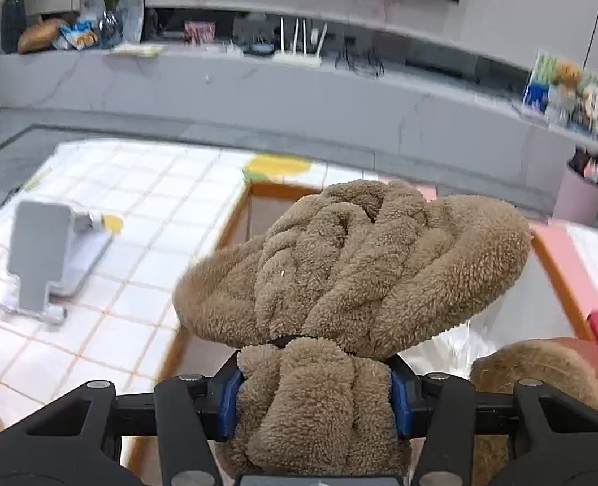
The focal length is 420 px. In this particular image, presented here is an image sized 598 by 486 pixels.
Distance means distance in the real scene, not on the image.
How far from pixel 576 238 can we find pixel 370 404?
0.57 m

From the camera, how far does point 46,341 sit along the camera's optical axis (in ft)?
0.92

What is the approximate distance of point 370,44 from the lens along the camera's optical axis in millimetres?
1675

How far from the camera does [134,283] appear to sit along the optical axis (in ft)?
1.14

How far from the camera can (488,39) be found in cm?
155.0

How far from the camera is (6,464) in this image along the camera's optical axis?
0.05m

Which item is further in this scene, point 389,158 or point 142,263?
point 389,158

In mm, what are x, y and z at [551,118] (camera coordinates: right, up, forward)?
(1102, 559, 1561)

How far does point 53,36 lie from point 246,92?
3.488ft

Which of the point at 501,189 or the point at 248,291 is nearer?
the point at 248,291

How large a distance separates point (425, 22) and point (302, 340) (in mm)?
1830

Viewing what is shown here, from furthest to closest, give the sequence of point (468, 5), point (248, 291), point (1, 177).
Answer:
1. point (468, 5)
2. point (1, 177)
3. point (248, 291)

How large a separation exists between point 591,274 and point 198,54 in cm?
158.9

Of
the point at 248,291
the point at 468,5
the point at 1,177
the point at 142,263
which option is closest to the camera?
the point at 248,291

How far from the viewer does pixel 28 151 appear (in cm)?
141.2

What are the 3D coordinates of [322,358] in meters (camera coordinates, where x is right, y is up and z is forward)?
(0.006, -0.031, 0.110)

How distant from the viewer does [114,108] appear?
1731 millimetres

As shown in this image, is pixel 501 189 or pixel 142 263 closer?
pixel 142 263

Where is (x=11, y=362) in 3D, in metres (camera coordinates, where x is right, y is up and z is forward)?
(-0.220, -0.088, 0.257)

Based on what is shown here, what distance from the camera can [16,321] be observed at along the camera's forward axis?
0.944ft

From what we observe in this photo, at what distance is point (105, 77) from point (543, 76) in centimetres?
195.9

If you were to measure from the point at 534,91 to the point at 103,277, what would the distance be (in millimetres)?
1898

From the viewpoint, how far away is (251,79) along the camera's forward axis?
158.9 cm
